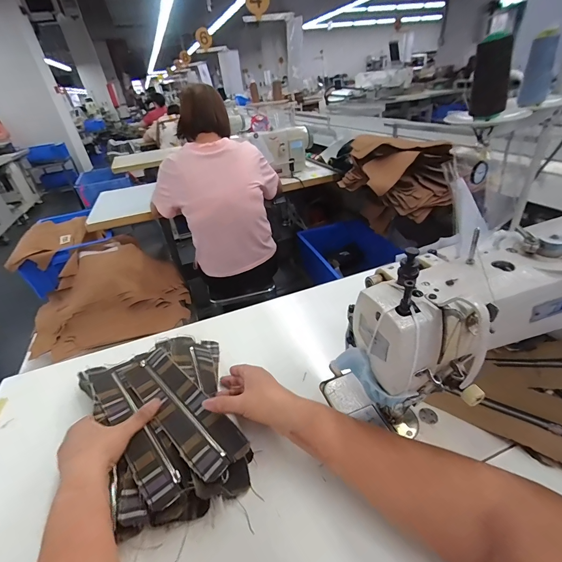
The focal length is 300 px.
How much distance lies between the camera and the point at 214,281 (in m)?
1.277

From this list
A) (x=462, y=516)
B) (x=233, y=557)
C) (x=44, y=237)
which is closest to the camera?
(x=462, y=516)

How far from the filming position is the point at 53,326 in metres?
1.058

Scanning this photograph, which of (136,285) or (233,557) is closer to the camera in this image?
(233,557)

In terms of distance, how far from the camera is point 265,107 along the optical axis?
5.653 ft

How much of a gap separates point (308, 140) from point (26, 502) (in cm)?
157.4

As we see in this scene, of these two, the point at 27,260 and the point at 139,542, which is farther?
the point at 27,260

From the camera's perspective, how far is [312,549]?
0.309 metres

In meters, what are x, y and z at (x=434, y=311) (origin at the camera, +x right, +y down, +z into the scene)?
(0.140, 0.027, 0.274)

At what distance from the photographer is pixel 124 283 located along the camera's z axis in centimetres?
110.8

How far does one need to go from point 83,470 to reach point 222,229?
891mm

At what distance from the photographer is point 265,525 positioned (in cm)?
33.2

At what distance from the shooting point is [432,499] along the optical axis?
27.8 centimetres

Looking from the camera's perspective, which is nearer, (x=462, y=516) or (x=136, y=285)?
(x=462, y=516)

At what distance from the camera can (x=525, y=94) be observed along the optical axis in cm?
54.1

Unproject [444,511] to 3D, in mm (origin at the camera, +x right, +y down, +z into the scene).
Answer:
(147, 207, 271)

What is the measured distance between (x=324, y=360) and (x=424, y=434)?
0.316m

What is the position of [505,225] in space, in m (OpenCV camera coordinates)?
(0.587, -0.145, 0.789)

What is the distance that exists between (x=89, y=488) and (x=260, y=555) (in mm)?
186

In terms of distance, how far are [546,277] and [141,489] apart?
1.583 feet

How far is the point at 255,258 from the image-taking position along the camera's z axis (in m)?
1.197

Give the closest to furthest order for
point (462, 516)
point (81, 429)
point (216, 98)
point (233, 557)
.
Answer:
point (462, 516) < point (233, 557) < point (81, 429) < point (216, 98)

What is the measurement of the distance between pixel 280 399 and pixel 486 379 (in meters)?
0.283
